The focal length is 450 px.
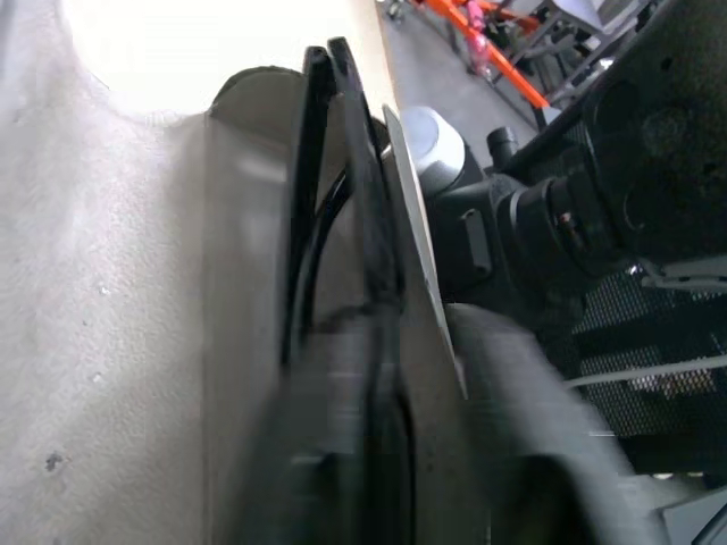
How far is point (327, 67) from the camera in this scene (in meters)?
0.10

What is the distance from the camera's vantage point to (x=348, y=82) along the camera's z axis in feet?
0.34

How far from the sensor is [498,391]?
0.215 ft

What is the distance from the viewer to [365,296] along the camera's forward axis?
86 millimetres

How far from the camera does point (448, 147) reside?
1.336 feet
